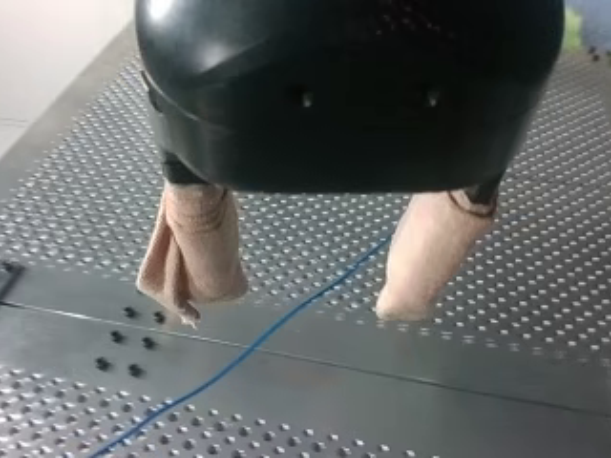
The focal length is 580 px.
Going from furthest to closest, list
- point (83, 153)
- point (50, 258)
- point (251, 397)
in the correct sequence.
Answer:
point (83, 153), point (50, 258), point (251, 397)

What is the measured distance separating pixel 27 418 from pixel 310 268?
11.52 inches

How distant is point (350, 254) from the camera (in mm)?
617

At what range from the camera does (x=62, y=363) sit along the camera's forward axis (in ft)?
1.650

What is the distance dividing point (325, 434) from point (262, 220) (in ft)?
0.878

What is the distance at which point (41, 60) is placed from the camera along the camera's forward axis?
199.8 cm

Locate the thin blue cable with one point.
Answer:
(254,344)

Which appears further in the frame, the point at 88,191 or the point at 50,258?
the point at 88,191

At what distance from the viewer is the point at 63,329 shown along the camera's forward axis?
1.741ft

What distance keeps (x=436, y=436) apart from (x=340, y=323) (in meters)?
0.140

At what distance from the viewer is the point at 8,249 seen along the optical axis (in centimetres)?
60.3

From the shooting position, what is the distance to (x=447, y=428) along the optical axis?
444 millimetres

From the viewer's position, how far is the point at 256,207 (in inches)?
26.35

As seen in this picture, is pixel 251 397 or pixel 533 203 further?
pixel 533 203

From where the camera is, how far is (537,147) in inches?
30.32

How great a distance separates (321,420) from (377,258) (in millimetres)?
201

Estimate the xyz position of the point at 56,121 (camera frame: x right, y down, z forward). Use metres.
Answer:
(-0.339, -0.147, 0.784)

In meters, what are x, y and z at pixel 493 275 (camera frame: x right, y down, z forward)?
(0.183, 0.046, 0.573)
